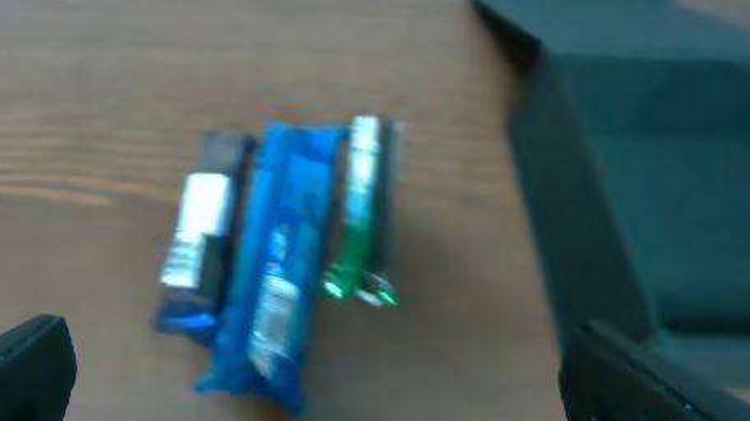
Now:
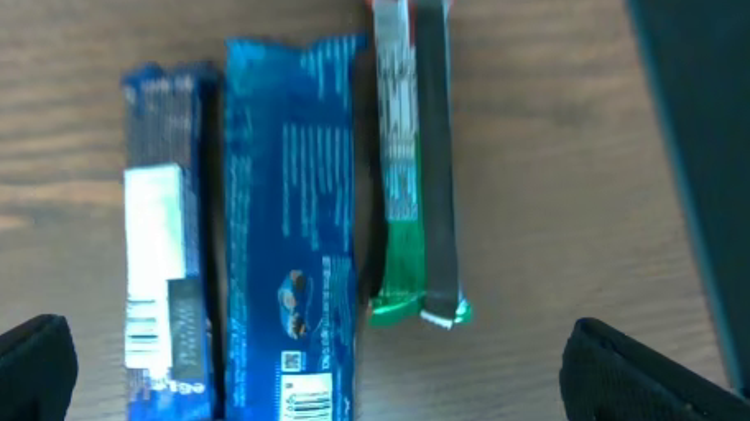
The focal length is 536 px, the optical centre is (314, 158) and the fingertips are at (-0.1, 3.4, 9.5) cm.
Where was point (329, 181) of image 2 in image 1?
[314, 186]
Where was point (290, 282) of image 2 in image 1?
[280, 229]
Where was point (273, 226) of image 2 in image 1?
[276, 202]
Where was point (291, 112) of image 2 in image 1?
[297, 151]
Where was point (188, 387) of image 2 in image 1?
[202, 298]
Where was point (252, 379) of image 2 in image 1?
[246, 279]
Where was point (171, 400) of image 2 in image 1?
[188, 307]
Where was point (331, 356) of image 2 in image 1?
[297, 275]
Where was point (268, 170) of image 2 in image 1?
[279, 176]
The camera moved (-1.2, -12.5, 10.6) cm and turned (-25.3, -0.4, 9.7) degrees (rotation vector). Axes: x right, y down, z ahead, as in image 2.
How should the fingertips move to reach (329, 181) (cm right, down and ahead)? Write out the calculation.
Same point in image 1: (314, 186)
Lens distortion: small
Without the rotation = (314, 186) rotated by (25.3, 0.4, -9.7) degrees = (302, -61)
Shift in y = -61 - 181 = -242 px
Pixels from centre = -61 - 158 = -219 px
Depth = (focal length * move down - pixels from centre * move ahead) / shift = (536 * (-12.5) - (-219) * 10.6) / (-242) = (-6700 - (-2321.4)) / (-242) = -4378.6 / (-242) = 18.1 cm
Right of the camera = (x - centre x) * depth / focal length = (329 - 314) * 18.1 / 536 = 0.5 cm
Down from the camera = (y - centre y) * depth / focal length = (181 - 158) * 18.1 / 536 = 0.8 cm
From the fingertips = (right, down, depth) - fingertips = (0.5, 0.8, 18.1) - (-0.1, 3.4, 9.5) = (0.6, -2.6, 8.6) cm
Would the fingertips close on that exact spot? no
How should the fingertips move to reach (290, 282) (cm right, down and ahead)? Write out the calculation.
Same point in image 1: (280, 229)
Lens distortion: small
Without the rotation = (280, 229) rotated by (25.3, 0.4, -9.7) degrees = (275, -8)
Shift in y = -8 - 282 = -290 px
Pixels from centre = -8 - 158 = -166 px
Depth = (focal length * move down - pixels from centre * move ahead) / shift = (536 * (-12.5) - (-166) * 10.6) / (-290) = (-6700 - (-1759.6)) / (-290) = -4940.4 / (-290) = 17.0 cm
Right of the camera = (x - centre x) * depth / focal length = (290 - 314) * 17.0 / 536 = -0.8 cm
Down from the camera = (y - centre y) * depth / focal length = (282 - 158) * 17.0 / 536 = 3.9 cm
From the fingertips = (right, down, depth) - fingertips = (-0.8, 3.9, 17.0) - (-0.1, 3.4, 9.5) = (-0.7, 0.5, 7.5) cm
Would the fingertips close on that exact spot? no
